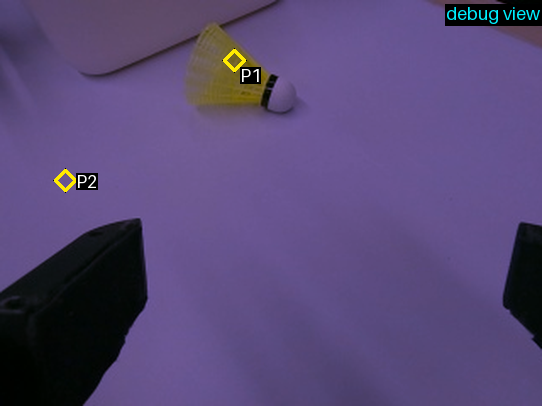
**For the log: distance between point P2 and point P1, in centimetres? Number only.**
15.3

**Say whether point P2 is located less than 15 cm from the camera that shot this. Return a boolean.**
false

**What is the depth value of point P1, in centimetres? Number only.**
27.8

